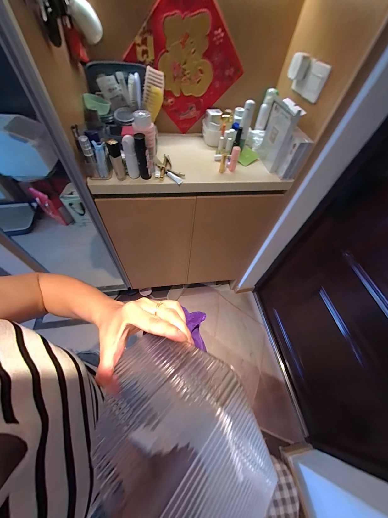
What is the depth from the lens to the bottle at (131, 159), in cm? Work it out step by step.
Edge pixels: (126, 134), (134, 179)
Physical span across the line of sight ~ 15.2 cm
Span in pixels = sqrt((134 - 126)**2 + (179 - 134)**2) = 46 px
Focal length ~ 180 px
Distance = focal length * physical span / span in pixels = 180 * 15.2 / 46 = 59.5 cm
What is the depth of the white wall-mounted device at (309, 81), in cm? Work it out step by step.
Edge pixels: (320, 61), (303, 98)
Physical span across the line of sight ~ 13.8 cm
Span in pixels = sqrt((320 - 303)**2 + (98 - 61)**2) = 41 px
Distance = focal length * physical span / span in pixels = 180 * 13.8 / 41 = 60.6 cm
